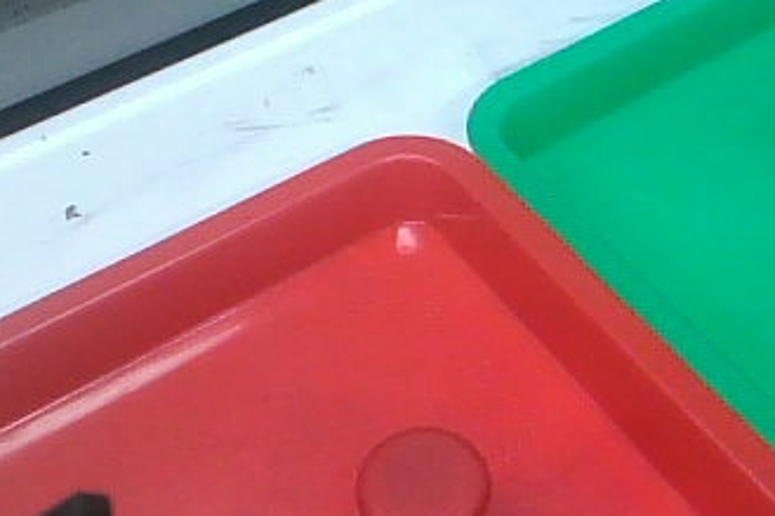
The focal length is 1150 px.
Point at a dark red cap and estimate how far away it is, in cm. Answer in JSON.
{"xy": [425, 484], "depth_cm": 32.0}
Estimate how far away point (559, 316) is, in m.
0.432
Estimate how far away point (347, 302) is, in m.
0.461
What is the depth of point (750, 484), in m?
0.375
